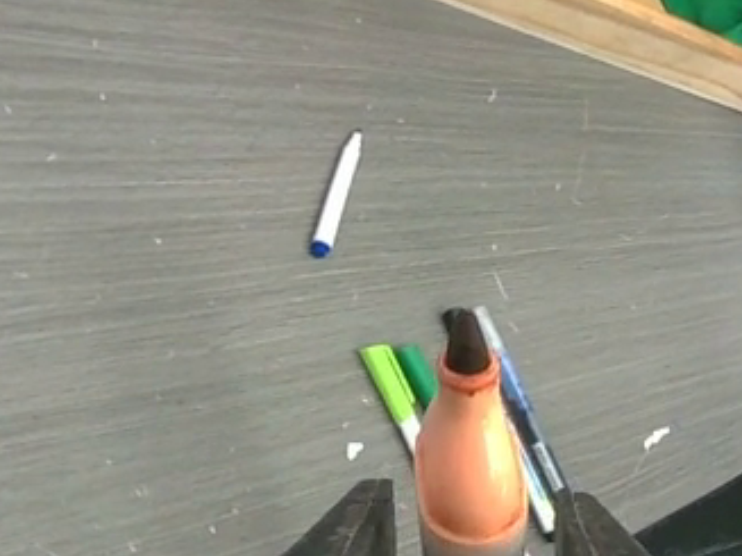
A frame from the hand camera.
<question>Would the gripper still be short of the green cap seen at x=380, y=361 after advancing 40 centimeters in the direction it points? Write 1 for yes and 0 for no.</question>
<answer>0</answer>
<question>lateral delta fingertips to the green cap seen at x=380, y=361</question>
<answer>From here, 5.0 centimeters left.</answer>
